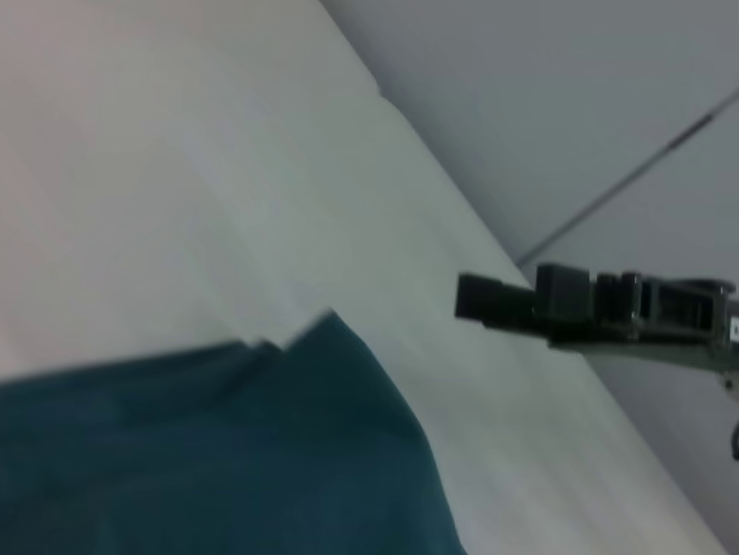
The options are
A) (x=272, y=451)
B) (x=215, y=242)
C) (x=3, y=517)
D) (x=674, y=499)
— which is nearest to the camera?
(x=3, y=517)

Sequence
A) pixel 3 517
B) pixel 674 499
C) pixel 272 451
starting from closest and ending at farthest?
pixel 3 517 → pixel 272 451 → pixel 674 499

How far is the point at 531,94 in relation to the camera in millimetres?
824

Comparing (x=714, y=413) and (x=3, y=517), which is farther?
(x=714, y=413)

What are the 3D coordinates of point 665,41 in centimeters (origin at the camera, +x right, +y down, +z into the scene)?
(24.4, -19.5, 77.1)

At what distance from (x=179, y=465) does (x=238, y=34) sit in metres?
0.41

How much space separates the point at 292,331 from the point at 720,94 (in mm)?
490

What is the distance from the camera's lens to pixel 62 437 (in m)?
0.27

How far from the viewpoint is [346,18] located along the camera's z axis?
2.934 feet

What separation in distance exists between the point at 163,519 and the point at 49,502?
39mm

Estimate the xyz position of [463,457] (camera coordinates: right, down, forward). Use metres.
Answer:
(0.049, 0.095, 0.484)

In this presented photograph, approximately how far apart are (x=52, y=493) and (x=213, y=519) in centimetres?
5.7

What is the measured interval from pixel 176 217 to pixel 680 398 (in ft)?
1.75

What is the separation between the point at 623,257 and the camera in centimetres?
80.5

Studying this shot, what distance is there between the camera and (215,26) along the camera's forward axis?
2.022 ft

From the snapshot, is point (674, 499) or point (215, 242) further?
point (674, 499)

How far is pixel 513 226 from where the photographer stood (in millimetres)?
844

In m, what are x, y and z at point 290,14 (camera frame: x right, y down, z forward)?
(-0.065, -0.217, 0.768)

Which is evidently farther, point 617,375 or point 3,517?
point 617,375

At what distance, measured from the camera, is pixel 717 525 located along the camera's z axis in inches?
30.81

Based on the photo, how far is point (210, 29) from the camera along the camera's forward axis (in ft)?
1.99

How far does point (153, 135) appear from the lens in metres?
0.45

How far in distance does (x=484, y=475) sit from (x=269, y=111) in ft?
0.88
